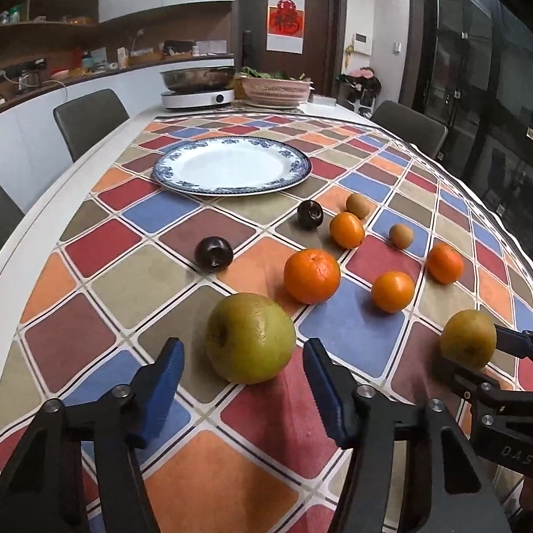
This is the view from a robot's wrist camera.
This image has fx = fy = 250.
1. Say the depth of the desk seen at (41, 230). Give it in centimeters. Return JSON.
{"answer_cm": 23.9}
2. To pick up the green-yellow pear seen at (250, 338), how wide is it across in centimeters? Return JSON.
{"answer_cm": 4.5}
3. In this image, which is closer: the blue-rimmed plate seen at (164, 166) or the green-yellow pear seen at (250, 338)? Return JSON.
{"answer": "green-yellow pear"}
